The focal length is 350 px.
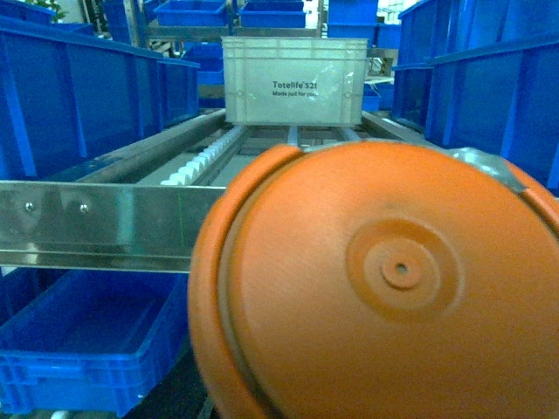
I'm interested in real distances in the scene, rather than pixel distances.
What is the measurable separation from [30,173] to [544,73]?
588 millimetres

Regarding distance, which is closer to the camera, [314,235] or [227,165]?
[314,235]

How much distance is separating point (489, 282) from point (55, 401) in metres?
0.877

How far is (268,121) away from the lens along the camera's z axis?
977mm

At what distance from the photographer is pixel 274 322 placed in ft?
0.223

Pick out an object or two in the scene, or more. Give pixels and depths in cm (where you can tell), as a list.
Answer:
- steel rail (97, 223)
- orange cap (384, 289): 6.8 cm

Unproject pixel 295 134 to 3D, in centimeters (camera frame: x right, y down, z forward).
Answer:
(2.5, -21.4, 90.4)

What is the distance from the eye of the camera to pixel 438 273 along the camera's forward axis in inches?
2.77

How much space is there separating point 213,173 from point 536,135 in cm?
46.4

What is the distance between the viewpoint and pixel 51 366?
63.9 centimetres

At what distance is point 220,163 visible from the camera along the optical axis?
25.93 inches

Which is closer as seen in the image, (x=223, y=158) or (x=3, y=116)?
(x=3, y=116)

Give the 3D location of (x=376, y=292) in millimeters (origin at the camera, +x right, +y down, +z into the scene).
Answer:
(18, 15, 69)

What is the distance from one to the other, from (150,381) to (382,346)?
759 millimetres

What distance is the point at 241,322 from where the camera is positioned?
6.8 cm

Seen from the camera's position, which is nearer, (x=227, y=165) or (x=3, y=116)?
(x=3, y=116)

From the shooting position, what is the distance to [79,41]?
44.8 centimetres

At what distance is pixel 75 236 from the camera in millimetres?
346
